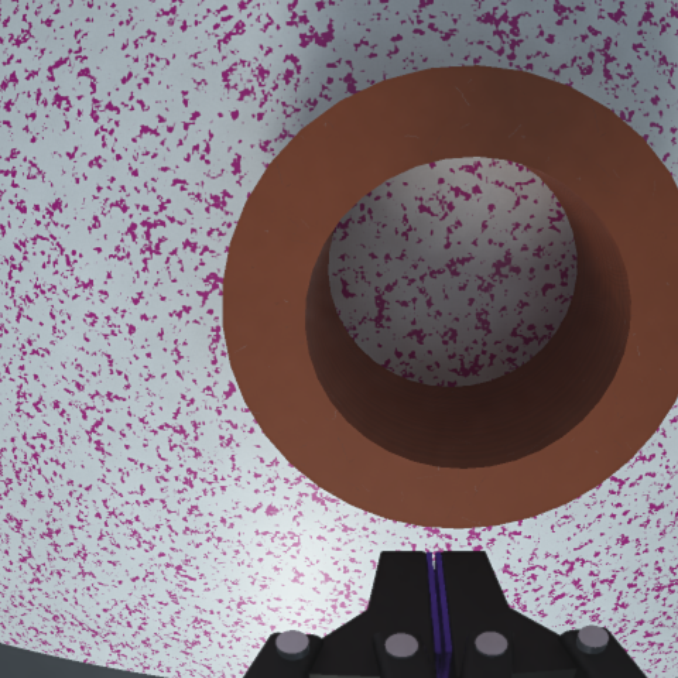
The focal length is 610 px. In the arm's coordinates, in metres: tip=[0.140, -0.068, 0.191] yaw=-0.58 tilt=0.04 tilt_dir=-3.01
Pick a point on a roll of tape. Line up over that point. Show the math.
Roll of tape: at (514, 415)
Spot straight below the gripper: (419, 360)
Offset right in the image ≈ 0.027 m
Offset up in the image ≈ -0.004 m
Image right, in the arm's axes = (cos(yaw), sin(yaw)) = (cos(-0.58), sin(-0.58)) = (0.836, -0.548)
Image up, in the arm's axes = (-sin(yaw), cos(yaw)) = (0.548, 0.836)
Move = offset right × image right + offset up × image up = 0.027 × (0.836, -0.548) + (-0.004) × (0.548, 0.836) = (0.020, -0.018) m
Target = tip + move = (0.140, -0.068) + (0.020, -0.018) = (0.160, -0.086) m
Length of the move = √(0.020² + (-0.018)²) = 0.027 m
Already lined up (within 0.02 m)? 0.027 ≥ 0.02, so no
